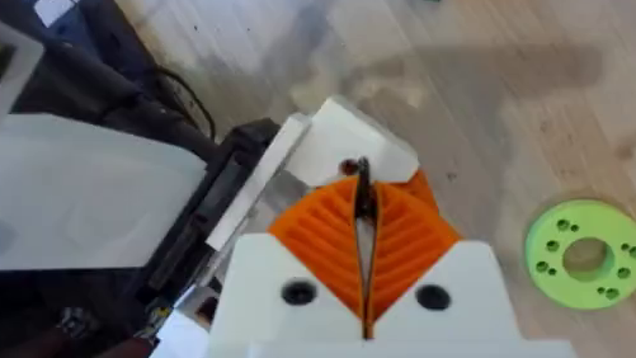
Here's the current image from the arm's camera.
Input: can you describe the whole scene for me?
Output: the view looks down past a white and orange gripper at a wood-grain surface with shadows across it. a light green ring-shaped part with small holes sits on the right, while black and white equipment and a thin dark cable fill the left side.
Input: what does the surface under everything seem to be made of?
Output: light wood
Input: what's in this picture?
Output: a gripper with ribbed fingers is held over a wooden surface, with a round part lying off to the right and some dark equipment on the left.
Input: How far back from the lens is the spot at (18, 211) in cm? Roughly is fine.
Output: The spot at (18, 211) has a depth from the camera of 16 centimeters.
Input: For this image, is the camera closer to the spot at (436, 340) or not, when compared with the point at pixel (194, 240)? Answer yes or no.
Output: Yes.
Input: How far does the point at pixel (194, 240) sit from the spot at (106, 292) in cm? Roughly is fine.
Output: Going straight from the spot at (106, 292) to the point at pixel (194, 240) covers 161 centimeters.
